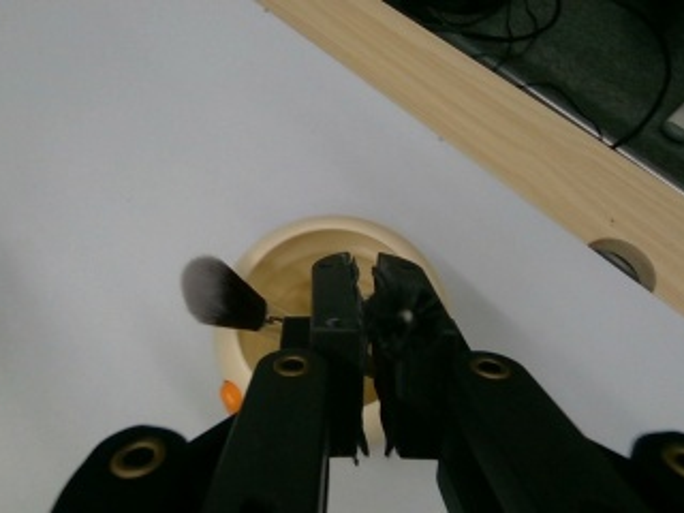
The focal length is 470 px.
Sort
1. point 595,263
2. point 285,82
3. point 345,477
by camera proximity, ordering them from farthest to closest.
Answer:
point 285,82 → point 595,263 → point 345,477

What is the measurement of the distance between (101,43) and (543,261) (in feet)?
1.31

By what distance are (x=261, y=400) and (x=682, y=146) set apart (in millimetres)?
1505

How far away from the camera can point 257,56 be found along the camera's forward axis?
0.38 m

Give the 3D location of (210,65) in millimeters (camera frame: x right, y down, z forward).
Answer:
(-110, -160, 380)

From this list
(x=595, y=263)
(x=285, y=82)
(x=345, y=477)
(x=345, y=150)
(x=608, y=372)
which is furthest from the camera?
(x=285, y=82)

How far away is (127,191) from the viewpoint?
33.2 centimetres

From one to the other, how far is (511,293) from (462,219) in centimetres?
5.9

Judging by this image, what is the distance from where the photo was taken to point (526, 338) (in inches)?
11.19

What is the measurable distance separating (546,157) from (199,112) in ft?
0.89

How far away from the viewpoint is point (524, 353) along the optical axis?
0.28m

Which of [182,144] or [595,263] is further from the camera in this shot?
[182,144]

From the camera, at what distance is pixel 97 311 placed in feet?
0.96

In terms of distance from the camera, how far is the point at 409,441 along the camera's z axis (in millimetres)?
80

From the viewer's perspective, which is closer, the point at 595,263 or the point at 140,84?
the point at 595,263

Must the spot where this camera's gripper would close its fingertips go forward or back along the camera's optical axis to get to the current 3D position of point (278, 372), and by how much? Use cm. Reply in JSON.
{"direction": "back", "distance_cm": 3.9}

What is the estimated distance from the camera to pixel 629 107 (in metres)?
1.30

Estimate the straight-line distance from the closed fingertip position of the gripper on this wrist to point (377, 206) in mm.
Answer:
215

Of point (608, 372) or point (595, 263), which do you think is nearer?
point (608, 372)

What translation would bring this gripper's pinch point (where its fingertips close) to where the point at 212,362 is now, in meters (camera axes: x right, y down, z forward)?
(-0.081, 0.058, 0.166)

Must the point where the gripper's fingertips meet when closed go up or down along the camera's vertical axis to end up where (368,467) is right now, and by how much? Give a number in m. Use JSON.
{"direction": "down", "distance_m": 0.109}

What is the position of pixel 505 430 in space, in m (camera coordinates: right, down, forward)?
(0.021, 0.023, 0.062)

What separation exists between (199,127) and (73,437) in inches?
9.07

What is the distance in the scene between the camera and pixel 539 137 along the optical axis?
0.37 metres

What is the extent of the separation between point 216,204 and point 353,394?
26.6 centimetres

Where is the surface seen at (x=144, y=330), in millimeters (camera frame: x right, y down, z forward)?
(-126, 47, 288)

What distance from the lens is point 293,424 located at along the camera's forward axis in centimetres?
6.2
